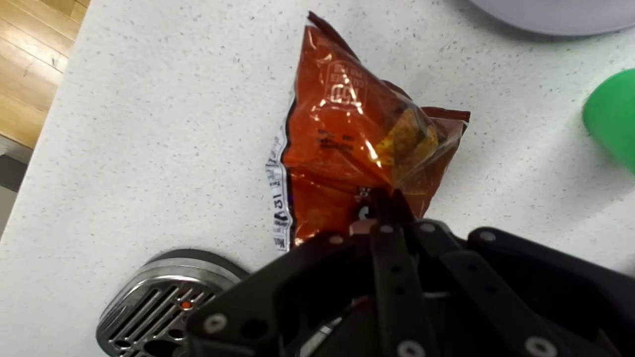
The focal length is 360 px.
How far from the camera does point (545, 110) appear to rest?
0.955 ft

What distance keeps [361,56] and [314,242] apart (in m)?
0.184

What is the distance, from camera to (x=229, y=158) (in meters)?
0.311

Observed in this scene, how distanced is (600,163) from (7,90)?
1536 mm

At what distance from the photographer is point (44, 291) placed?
1.333 feet

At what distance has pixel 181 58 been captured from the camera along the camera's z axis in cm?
26.1

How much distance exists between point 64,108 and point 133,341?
0.252 m

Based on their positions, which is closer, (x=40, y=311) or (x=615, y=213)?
(x=615, y=213)

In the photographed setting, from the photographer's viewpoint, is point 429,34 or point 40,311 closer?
point 429,34

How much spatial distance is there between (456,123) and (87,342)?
1.702 feet

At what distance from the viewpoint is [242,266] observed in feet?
1.280

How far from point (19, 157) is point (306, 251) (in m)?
1.608

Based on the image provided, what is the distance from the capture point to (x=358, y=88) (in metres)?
0.150

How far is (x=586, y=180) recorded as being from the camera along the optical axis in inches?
13.08

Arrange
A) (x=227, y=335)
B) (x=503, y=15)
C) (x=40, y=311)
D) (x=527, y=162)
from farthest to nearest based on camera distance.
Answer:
(x=40, y=311)
(x=527, y=162)
(x=503, y=15)
(x=227, y=335)

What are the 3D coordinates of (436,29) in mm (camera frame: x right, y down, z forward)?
(81, -101, 254)

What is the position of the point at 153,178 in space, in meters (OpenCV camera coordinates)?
(-0.148, 0.004, 0.321)

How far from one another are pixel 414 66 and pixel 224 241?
0.244m

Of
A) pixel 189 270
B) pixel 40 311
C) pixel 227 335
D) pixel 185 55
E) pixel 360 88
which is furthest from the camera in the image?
pixel 40 311

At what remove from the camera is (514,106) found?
28.8 centimetres

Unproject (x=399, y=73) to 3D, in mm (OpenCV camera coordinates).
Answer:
(59, -76, 271)

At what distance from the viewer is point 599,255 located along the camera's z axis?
1.283ft
